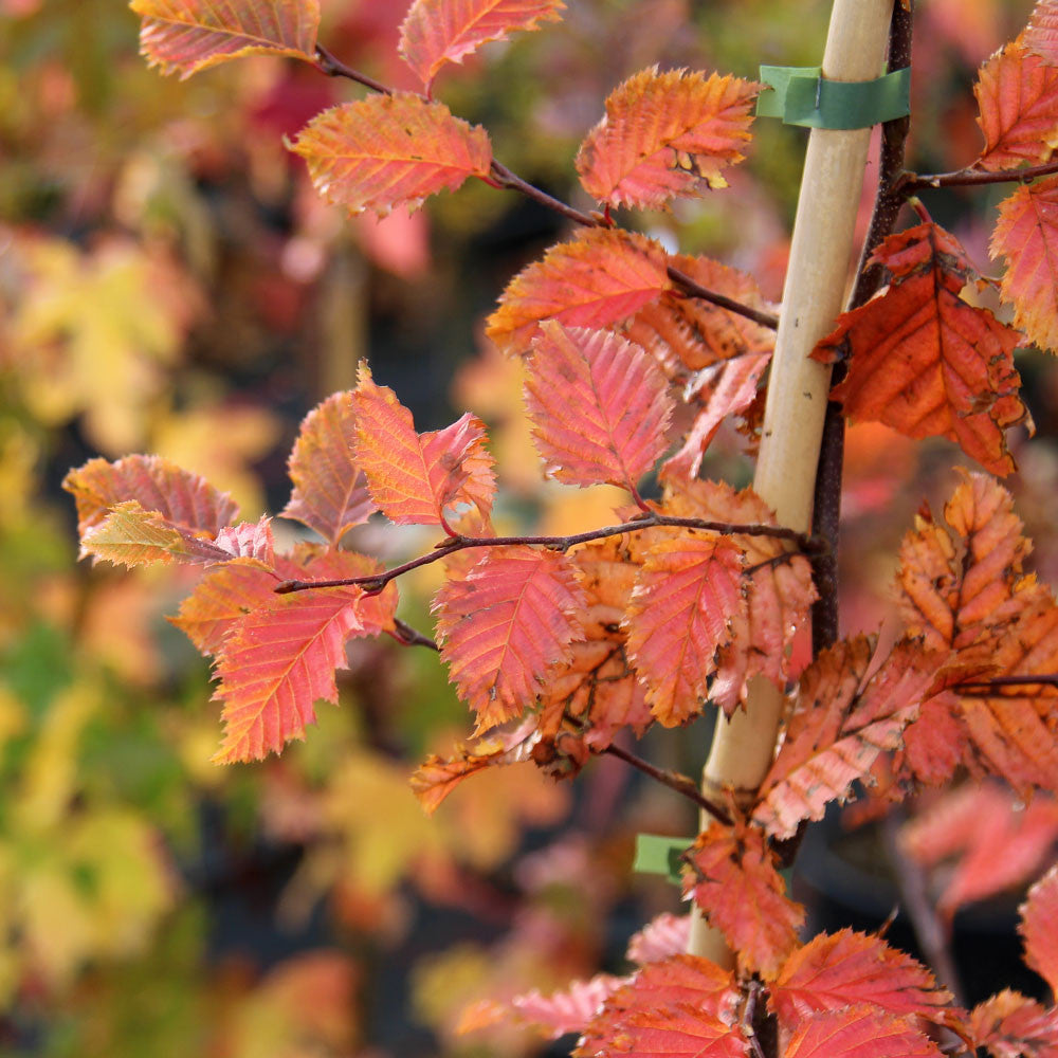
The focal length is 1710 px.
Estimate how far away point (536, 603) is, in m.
0.365
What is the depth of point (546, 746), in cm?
39.3
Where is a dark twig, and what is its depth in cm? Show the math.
Pixel: (554, 545)
Opposite edges: (279, 587), (813, 536)
Size in pixels = √((813 - 279)² + (587 - 536)²) = 536 px
Real size ≈ 11.4 cm
Depth = focal length · real size / size in pixels = 1710 · 11.4 / 536 = 36.4 cm
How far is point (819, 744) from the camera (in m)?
0.400
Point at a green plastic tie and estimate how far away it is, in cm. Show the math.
Pixel: (832, 98)
Opposite edges: (758, 96), (910, 101)
Size in pixels = √((910 - 758)² + (101 - 96)²) = 152 px
Real size ≈ 3.5 cm
Depth = focal length · real size / size in pixels = 1710 · 3.5 / 152 = 39.4 cm
